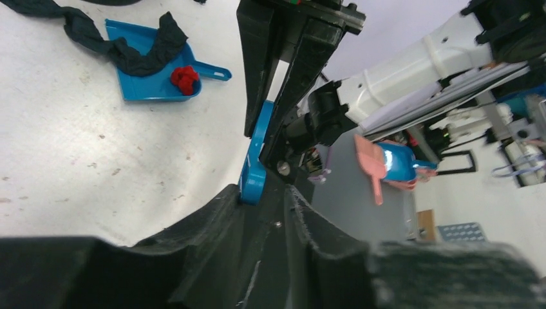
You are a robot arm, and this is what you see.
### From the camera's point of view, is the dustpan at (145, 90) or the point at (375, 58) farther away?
the point at (375, 58)

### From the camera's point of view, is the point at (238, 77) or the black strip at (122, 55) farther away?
the point at (238, 77)

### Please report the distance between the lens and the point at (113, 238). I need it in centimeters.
about 29.1 cm

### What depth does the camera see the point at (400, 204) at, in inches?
about 32.4 in

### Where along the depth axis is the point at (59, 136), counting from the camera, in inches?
about 11.5 in

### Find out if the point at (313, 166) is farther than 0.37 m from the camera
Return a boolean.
true

